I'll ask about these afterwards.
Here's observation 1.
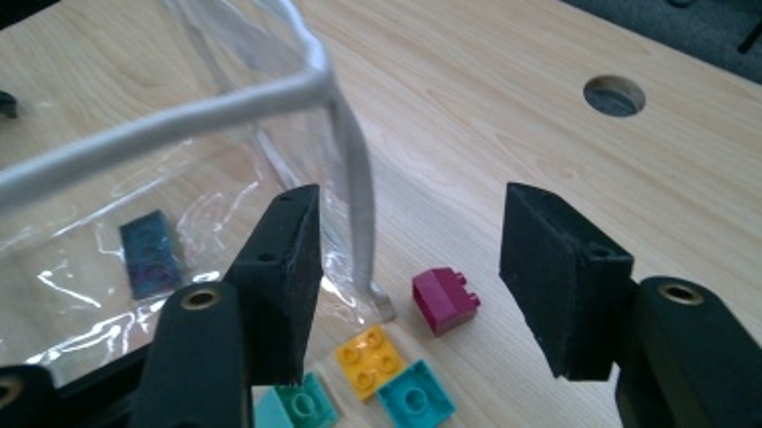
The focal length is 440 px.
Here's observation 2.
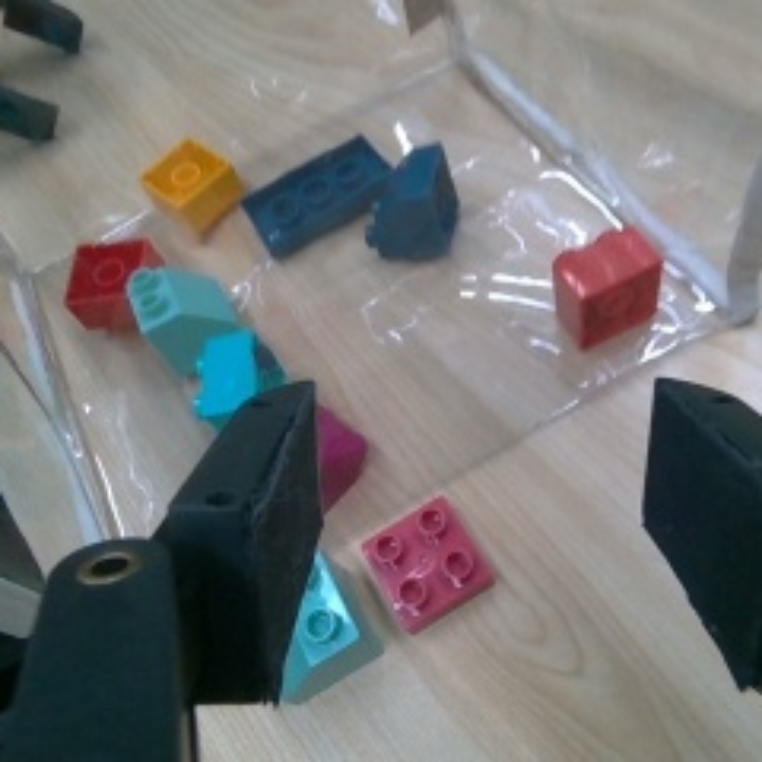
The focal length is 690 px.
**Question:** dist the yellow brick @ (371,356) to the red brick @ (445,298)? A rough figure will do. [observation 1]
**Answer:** 2 in

